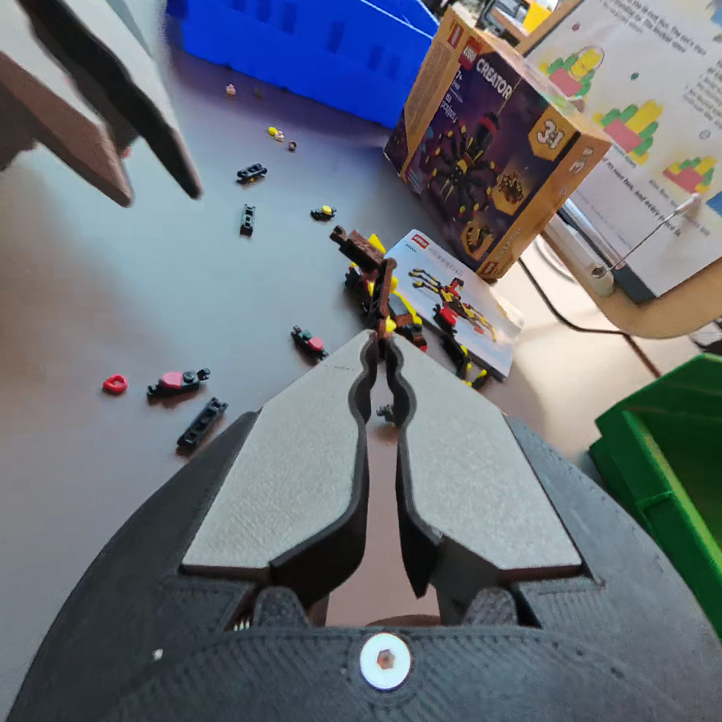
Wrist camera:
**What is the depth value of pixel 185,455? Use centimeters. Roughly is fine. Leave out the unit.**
19

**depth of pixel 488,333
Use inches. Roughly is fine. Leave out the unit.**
14

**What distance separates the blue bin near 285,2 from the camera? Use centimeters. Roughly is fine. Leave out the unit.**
40

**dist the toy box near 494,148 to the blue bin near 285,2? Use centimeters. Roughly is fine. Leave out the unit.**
24

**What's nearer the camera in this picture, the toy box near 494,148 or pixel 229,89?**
toy box near 494,148

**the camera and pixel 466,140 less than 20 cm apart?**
no

